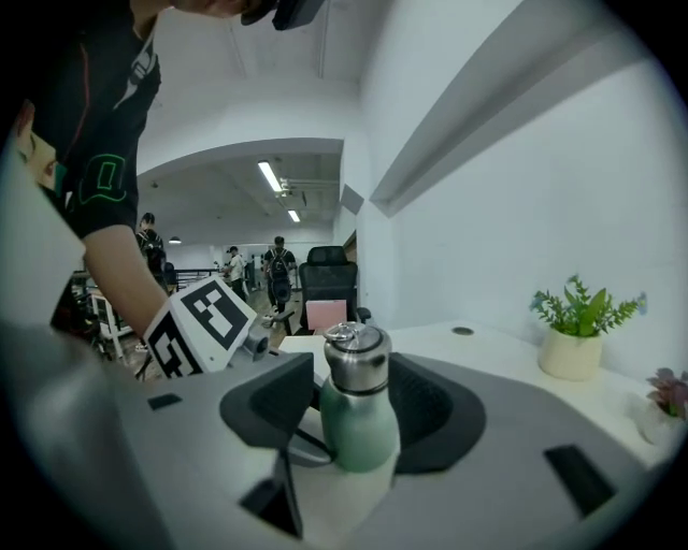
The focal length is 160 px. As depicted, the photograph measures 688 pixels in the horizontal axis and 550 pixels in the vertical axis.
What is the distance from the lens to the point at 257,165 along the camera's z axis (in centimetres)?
280.4

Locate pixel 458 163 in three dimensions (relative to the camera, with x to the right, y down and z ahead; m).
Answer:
(0.423, -0.430, 0.486)

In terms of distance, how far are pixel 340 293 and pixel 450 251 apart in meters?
0.96

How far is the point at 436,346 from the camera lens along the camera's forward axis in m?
0.36

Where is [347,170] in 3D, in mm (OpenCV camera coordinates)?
(-13, -843, 1178)

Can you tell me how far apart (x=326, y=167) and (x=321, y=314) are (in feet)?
10.28

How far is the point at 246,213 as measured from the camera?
4.48 meters

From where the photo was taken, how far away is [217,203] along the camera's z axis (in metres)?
4.12

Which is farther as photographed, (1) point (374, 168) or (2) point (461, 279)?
(1) point (374, 168)

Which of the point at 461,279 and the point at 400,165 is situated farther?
the point at 400,165

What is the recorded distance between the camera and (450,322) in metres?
0.49

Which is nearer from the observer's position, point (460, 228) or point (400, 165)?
point (460, 228)

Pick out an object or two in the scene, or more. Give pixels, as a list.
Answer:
- potted plant (581, 321)

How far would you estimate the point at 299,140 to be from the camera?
1.21m

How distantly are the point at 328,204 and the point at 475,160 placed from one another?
187.97 inches

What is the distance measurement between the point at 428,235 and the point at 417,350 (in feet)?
1.93

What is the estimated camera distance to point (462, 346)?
0.33 meters

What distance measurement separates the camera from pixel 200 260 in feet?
13.69
